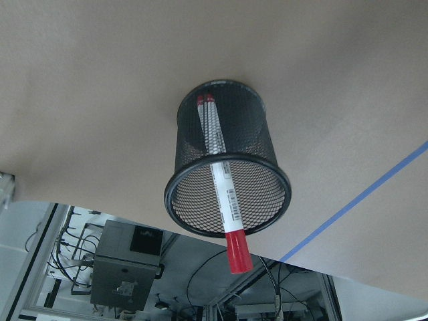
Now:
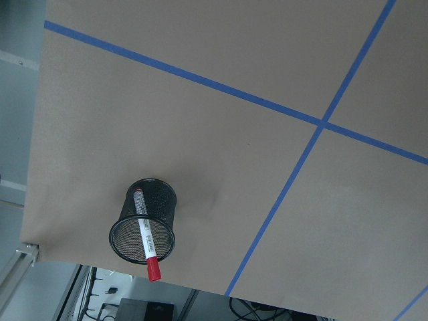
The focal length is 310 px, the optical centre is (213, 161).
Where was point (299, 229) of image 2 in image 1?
[426, 192]
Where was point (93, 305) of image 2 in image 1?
[74, 224]
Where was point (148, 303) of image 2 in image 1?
[136, 227]
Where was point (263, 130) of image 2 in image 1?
out of view
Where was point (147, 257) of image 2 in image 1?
[228, 229]
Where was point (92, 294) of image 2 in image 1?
[74, 213]
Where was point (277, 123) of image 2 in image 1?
out of view
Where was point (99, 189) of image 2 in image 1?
[132, 92]
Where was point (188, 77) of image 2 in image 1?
out of view
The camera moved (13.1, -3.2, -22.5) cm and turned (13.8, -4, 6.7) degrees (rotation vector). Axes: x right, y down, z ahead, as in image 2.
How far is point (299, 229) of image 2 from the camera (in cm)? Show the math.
In image 1: (426, 192)
Lens distortion: small
Without the rotation = (426, 192) rotated by (-13.8, 4, -6.7) degrees = (478, 245)
Shift in x = 478 − 299 = 179 px
Pixels from centre = 478 − 213 = 265 px
Depth = (focal length × move right − pixels from centre × move ahead) ÷ shift = (310 × 13.1 − 265 × (-22.5)) ÷ 179 = (4061 − (-5962.5)) ÷ 179 = 10023.5 ÷ 179 = 56.0 cm
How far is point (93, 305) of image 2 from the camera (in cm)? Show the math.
In image 1: (74, 224)
Lens distortion: small
Without the rotation = (74, 224) rotated by (-13.8, 4, -6.7) degrees = (102, 320)
Shift in y = 320 − 305 = 15 px
Pixels from centre = 320 − 161 = 159 px
Depth = (focal length × move down − pixels from centre × move ahead) ÷ shift = (310 × (-3.2) − 159 × (-22.5)) ÷ 15 = (-992 − (-3577.5)) ÷ 15 = 2585.5 ÷ 15 = 172.4 cm
